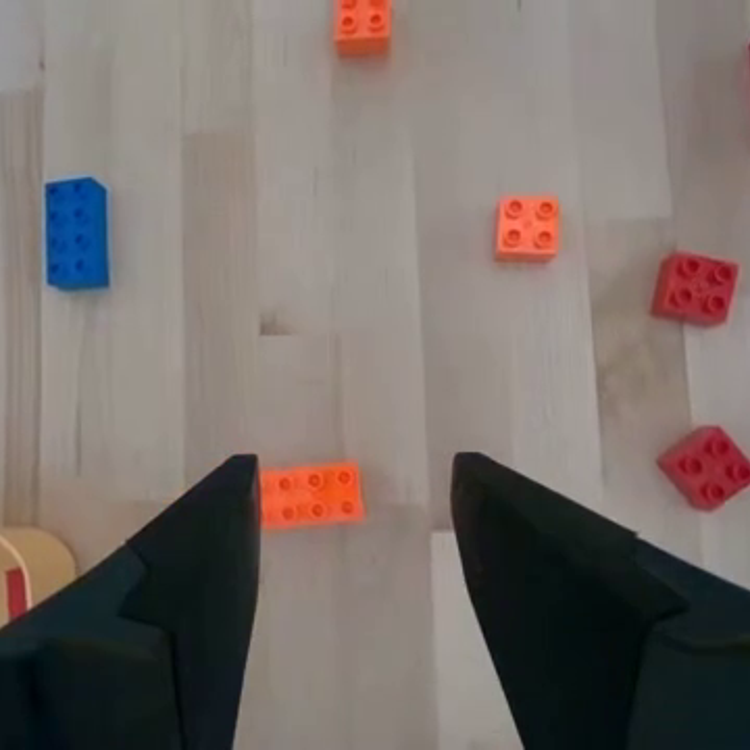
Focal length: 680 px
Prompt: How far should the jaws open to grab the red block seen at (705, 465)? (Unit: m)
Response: Approximately 0.034 meters.

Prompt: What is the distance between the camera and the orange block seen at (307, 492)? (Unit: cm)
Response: Approximately 37.0 centimeters.

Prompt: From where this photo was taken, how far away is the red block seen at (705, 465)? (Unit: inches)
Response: Approximately 13.5 inches.

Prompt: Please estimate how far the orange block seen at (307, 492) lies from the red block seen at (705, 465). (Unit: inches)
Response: Approximately 8.1 inches.

